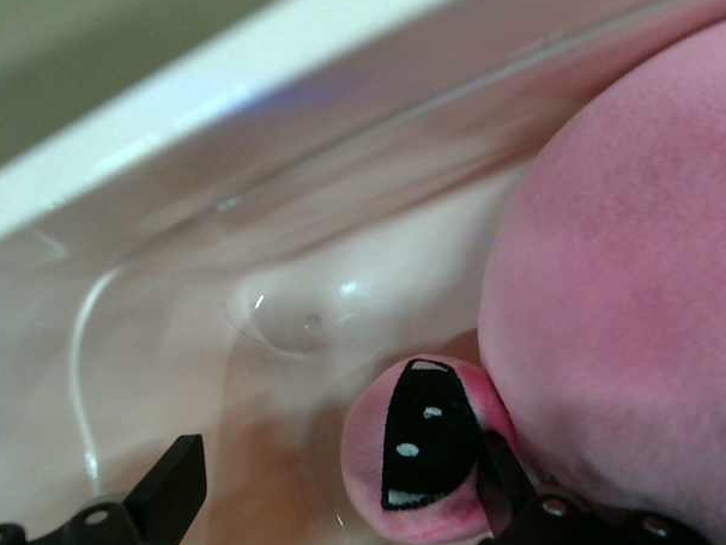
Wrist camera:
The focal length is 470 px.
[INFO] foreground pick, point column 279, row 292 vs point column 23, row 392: Point column 23, row 392.
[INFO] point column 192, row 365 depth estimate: 19.9 centimeters.
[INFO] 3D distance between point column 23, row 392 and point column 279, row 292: 10.5 centimeters.
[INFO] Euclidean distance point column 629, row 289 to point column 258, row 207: 10.1 centimeters.
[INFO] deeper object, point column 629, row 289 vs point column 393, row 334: Point column 393, row 334.
